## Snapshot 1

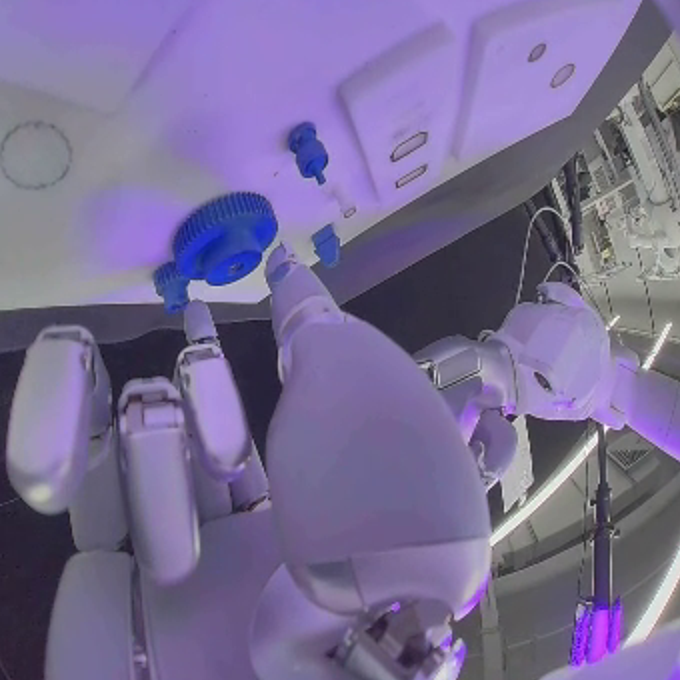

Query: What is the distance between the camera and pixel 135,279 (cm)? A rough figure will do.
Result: 13 centimetres
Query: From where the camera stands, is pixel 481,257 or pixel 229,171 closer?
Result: Pixel 229,171
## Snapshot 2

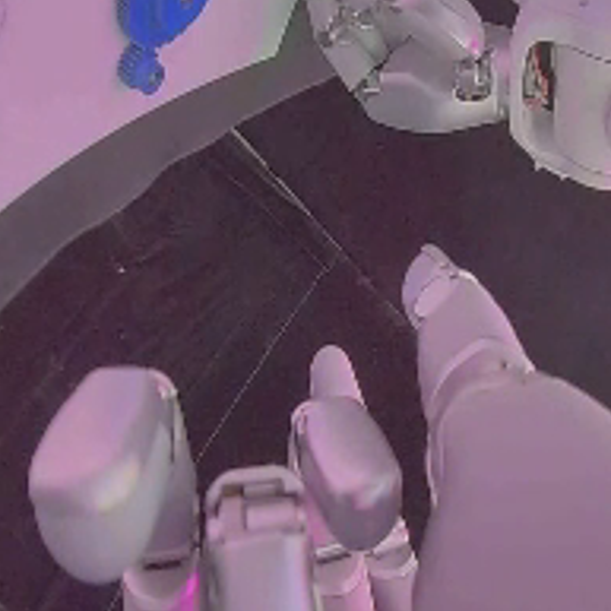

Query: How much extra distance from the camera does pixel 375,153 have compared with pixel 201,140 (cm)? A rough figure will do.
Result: 55 centimetres
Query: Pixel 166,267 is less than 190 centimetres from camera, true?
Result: Yes
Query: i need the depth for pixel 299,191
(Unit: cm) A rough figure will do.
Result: 99 centimetres
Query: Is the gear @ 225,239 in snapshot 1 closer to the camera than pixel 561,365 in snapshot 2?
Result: Yes
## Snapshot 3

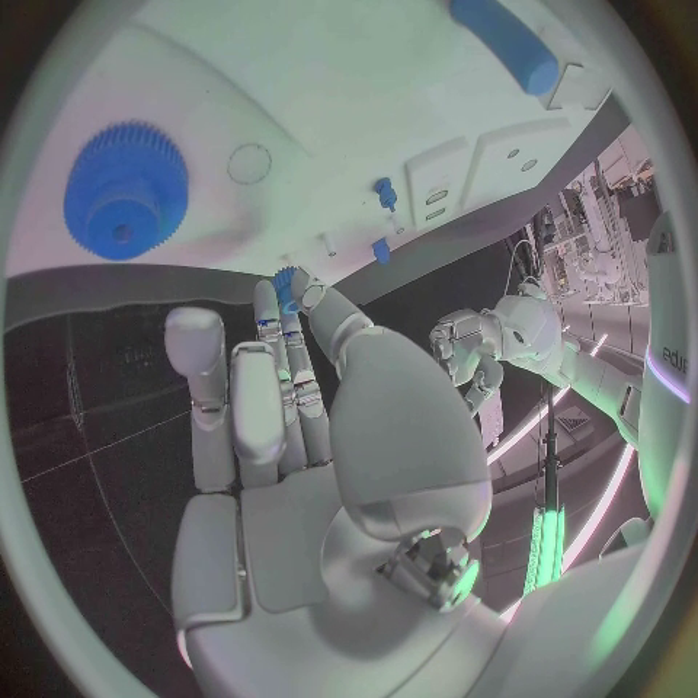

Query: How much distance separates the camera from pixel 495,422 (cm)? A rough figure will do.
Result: 102 centimetres
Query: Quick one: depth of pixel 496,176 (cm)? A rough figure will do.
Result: 14 centimetres
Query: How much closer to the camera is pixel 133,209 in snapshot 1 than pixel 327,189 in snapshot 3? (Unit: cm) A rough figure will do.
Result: 4 centimetres
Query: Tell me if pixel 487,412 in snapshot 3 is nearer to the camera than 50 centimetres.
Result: No
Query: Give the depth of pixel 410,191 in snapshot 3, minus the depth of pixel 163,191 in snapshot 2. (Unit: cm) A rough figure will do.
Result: -72 centimetres
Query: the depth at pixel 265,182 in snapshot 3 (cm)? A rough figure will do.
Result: 9 centimetres
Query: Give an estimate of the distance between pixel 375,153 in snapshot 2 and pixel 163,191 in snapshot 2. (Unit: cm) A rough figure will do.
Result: 44 centimetres
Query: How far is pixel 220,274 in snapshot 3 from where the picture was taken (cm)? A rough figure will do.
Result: 16 centimetres
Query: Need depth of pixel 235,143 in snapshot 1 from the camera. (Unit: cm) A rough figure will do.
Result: 9 centimetres
